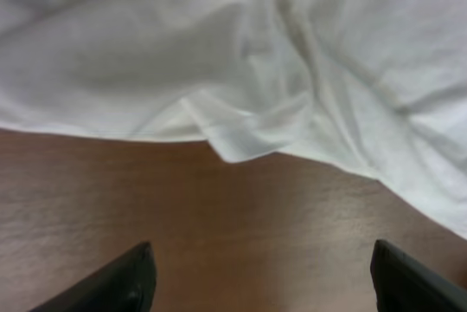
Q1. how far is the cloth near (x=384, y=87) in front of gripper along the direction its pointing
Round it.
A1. 0.10 m in the pointing direction.

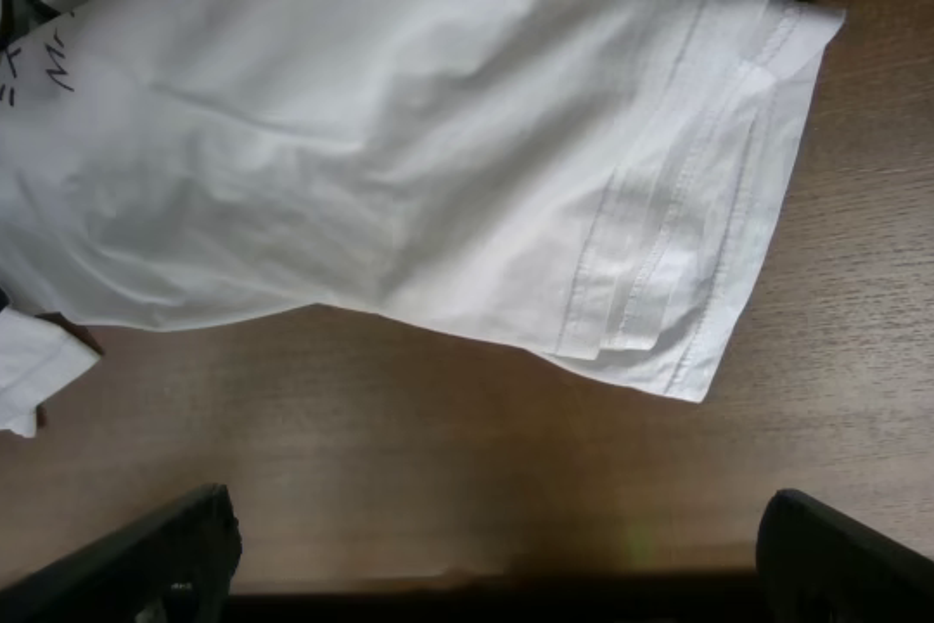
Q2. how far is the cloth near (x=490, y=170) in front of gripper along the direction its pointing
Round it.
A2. 0.19 m in the pointing direction.

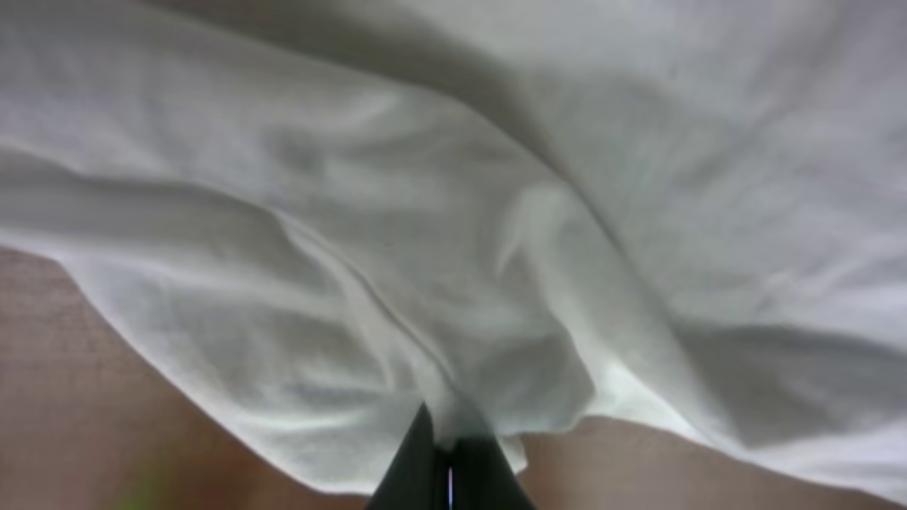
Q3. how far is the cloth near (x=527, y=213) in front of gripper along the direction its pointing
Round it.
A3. 0.02 m in the pointing direction.

